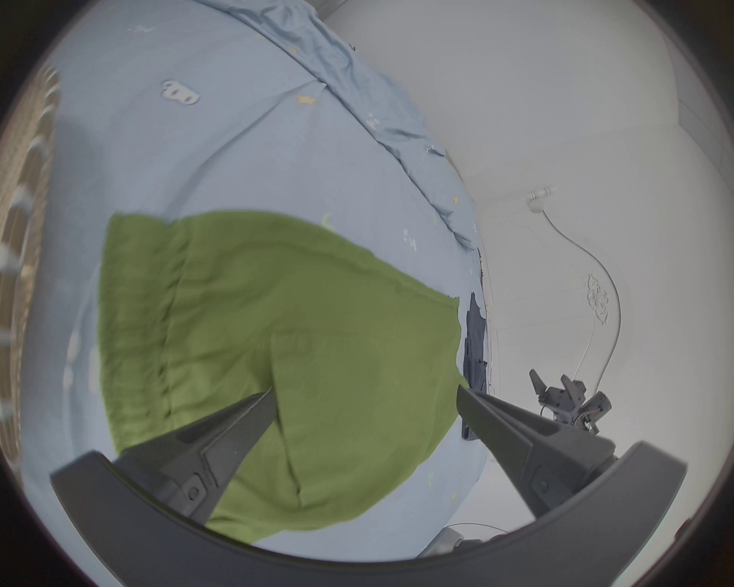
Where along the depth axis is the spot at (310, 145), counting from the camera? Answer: The spot at (310, 145) is at a depth of 0.217 meters.
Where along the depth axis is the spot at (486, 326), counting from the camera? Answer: The spot at (486, 326) is at a depth of 0.829 meters.
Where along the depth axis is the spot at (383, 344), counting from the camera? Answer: The spot at (383, 344) is at a depth of 0.213 meters.
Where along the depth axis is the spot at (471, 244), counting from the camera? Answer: The spot at (471, 244) is at a depth of 0.720 meters.
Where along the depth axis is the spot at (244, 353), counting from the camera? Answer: The spot at (244, 353) is at a depth of 0.108 meters.
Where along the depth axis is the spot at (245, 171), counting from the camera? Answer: The spot at (245, 171) is at a depth of 0.148 meters.
